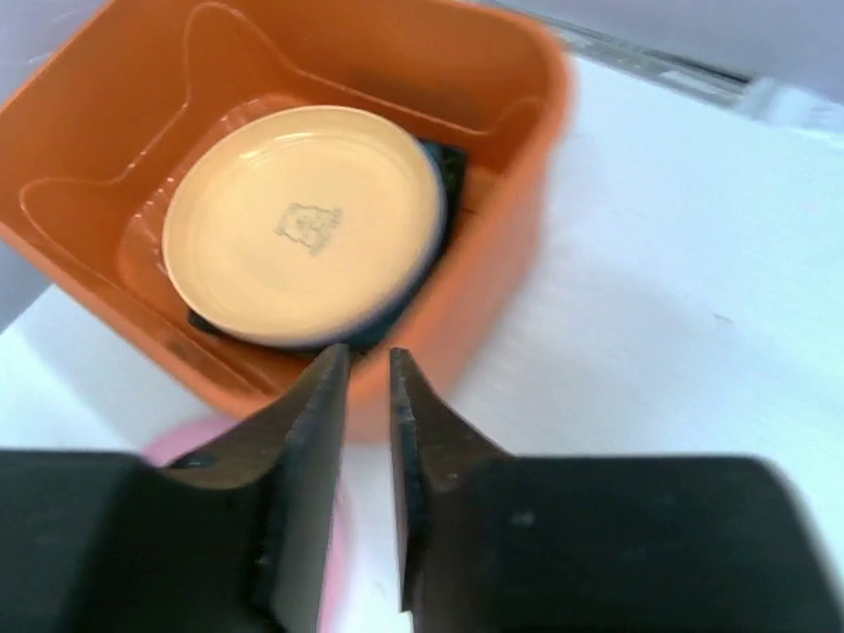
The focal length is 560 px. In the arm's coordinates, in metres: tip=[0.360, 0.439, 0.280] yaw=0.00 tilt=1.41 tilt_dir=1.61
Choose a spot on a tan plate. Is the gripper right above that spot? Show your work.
Tan plate: at (302, 224)
Spot straight below the gripper: (478, 509)
Offset right in the picture ≈ -0.105 m
Offset up in the picture ≈ 0.190 m
Picture right, in the arm's axes = (cos(yaw), sin(yaw)) = (cos(0.00), sin(0.00)) = (1.000, 0.000)
Picture up, in the arm's axes = (-sin(yaw), cos(yaw)) = (0.000, 1.000)
Move = offset right × picture right + offset up × picture up = -0.105 × (1.000, 0.000) + 0.190 × (0.000, 1.000) = (-0.105, 0.190) m
Goal = tip + move = (0.360, 0.439) + (-0.105, 0.190) = (0.255, 0.629) m
Length of the move = √((-0.105)² + 0.190²) = 0.217 m
Lined up (within 0.02 m)? 0.217 ≥ 0.02, so no
